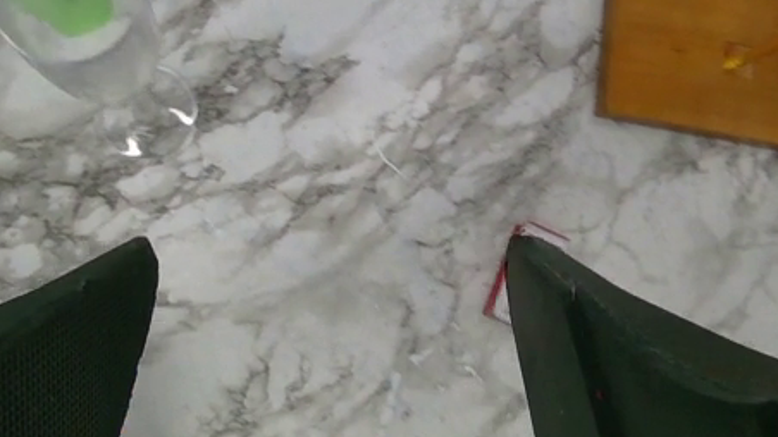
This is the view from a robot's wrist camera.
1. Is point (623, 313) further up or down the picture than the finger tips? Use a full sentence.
In the picture, point (623, 313) appears further down.
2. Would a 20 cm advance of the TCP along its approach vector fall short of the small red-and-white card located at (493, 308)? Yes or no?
No
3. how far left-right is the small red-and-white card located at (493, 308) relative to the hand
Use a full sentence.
Taken left-right from the claw, the small red-and-white card located at (493, 308) is located 9.6 cm right.
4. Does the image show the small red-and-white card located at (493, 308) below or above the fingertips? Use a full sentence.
The small red-and-white card located at (493, 308) appears below the fingertips in the image.
